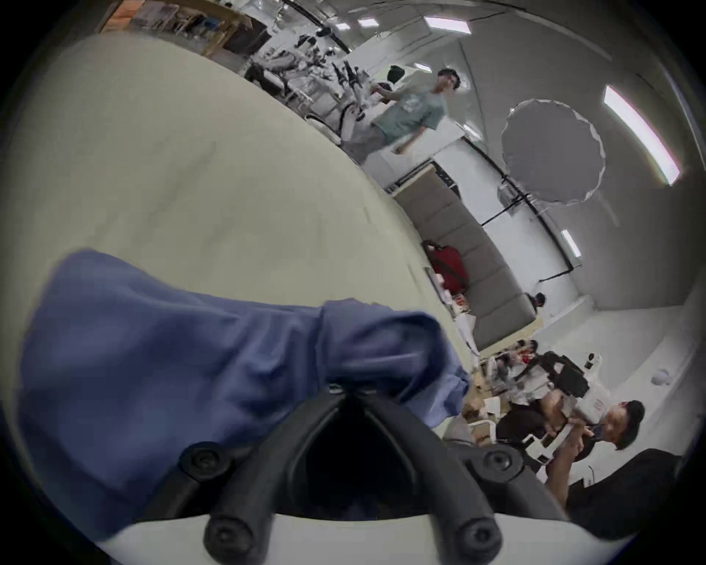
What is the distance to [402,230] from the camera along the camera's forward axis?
0.835 metres

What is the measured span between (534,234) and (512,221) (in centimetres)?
83.0

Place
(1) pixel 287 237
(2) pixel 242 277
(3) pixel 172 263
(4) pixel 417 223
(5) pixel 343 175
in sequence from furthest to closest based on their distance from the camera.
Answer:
(4) pixel 417 223, (5) pixel 343 175, (1) pixel 287 237, (2) pixel 242 277, (3) pixel 172 263

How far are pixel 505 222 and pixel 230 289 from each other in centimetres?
738.6

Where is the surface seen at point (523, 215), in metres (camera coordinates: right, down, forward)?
(5.349, -2.122, 4.926)

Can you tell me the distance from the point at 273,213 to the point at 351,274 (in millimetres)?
123

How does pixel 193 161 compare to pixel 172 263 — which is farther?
pixel 193 161

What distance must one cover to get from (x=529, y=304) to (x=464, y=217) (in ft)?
1.925

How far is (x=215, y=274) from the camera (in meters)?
0.117

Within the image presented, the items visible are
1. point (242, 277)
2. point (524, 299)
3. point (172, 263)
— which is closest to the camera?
point (172, 263)

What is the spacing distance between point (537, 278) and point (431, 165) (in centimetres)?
609.0

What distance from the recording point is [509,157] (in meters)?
1.081

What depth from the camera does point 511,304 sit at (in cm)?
83.6

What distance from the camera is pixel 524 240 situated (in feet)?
16.221

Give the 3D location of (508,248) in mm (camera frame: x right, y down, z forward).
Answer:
(4803, -1076, 5275)

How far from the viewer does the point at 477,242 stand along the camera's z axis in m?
0.981

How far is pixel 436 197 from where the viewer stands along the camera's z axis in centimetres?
116.5

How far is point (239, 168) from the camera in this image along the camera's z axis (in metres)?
0.192

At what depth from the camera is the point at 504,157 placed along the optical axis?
43.88 inches

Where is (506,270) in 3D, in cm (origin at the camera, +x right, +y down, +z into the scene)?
(77.5, -6.2, 87.5)

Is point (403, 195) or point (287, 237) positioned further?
point (403, 195)

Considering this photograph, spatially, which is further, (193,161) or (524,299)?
(524,299)

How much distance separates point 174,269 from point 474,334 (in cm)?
112.8
